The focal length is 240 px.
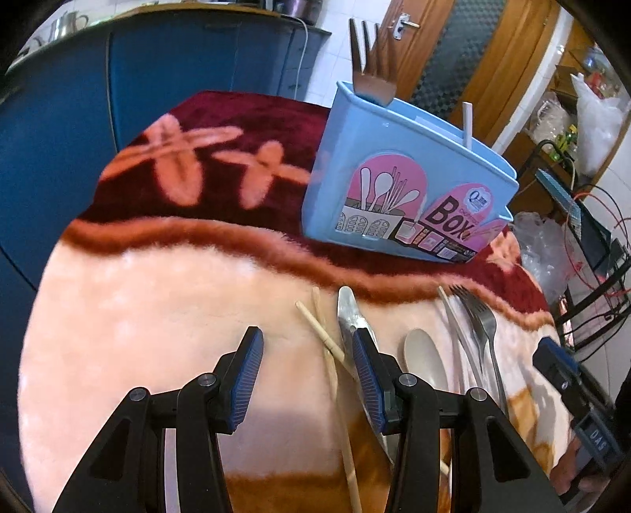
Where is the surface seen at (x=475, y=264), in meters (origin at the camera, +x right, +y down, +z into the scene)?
(0.181, -0.006, 0.222)

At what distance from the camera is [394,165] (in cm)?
12.6

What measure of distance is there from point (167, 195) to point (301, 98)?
56.48 inches

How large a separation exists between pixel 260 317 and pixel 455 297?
0.161 meters

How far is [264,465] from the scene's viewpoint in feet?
0.295

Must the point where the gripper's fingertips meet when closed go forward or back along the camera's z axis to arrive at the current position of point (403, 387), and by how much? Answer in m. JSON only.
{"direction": "back", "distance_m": 0.059}

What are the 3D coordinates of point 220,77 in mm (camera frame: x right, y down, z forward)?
(-293, -630, 571)

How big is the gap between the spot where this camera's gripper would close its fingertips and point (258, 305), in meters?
0.033

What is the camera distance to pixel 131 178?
0.541 feet

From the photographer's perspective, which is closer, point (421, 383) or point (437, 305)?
point (421, 383)

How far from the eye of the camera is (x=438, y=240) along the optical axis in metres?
0.180

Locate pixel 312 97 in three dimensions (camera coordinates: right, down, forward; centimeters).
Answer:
(1.7, -107.6, 124.6)

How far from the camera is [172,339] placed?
11.1cm

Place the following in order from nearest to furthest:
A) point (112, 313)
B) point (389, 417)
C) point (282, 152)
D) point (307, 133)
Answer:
point (389, 417), point (112, 313), point (282, 152), point (307, 133)

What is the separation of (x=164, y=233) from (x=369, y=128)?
143 millimetres

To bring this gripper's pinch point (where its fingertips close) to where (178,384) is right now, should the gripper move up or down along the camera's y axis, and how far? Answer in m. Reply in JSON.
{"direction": "down", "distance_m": 0.023}

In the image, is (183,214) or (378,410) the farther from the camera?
(183,214)

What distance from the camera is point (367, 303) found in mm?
156

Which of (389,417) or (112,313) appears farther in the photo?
(112,313)

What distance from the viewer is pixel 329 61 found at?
1029 millimetres

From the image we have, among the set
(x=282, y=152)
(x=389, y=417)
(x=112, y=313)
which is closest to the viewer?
(x=389, y=417)

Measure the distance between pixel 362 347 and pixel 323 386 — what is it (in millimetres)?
39

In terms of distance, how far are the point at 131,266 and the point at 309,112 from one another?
1.108 feet

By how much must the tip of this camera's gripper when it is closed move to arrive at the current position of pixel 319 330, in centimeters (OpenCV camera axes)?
(0.6, -0.1, 0.5)

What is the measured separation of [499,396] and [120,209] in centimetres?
34.1

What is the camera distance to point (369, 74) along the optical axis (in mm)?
86

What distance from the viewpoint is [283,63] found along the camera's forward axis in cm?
81.2
